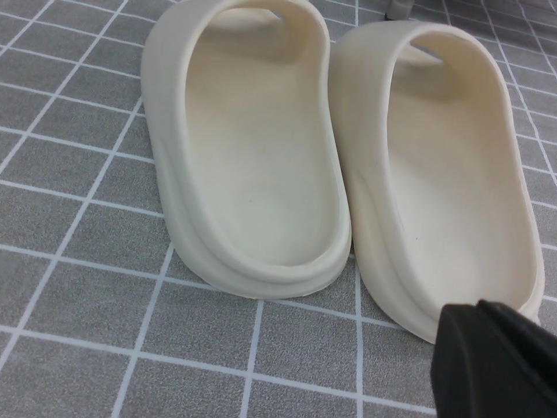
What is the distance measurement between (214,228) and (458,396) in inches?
5.85

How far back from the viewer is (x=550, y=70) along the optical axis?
47.9 cm

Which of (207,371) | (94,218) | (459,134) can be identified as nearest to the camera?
(207,371)

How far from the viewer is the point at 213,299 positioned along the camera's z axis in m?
0.242

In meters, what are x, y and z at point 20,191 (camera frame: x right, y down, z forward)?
(-0.131, -0.009, 0.265)

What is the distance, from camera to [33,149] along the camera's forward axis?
286mm

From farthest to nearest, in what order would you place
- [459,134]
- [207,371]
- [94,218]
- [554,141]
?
1. [554,141]
2. [459,134]
3. [94,218]
4. [207,371]

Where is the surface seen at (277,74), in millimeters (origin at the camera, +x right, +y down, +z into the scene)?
(-1, -82, 320)

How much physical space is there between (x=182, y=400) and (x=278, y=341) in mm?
49

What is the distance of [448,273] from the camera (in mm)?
256

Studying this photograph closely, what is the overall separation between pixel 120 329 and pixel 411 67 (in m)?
0.223

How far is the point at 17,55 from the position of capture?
13.45 inches

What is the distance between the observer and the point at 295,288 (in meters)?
0.241

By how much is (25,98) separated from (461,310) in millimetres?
292

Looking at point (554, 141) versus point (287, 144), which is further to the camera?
point (554, 141)

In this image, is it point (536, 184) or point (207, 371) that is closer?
point (207, 371)

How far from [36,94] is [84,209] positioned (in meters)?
0.101

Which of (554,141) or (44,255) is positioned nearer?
(44,255)

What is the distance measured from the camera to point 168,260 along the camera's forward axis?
0.827ft

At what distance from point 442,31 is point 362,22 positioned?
19.4cm

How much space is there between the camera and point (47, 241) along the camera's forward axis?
0.247 metres

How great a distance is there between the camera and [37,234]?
0.248 m

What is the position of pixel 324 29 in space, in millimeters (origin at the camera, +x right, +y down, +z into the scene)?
(25, -100, 296)
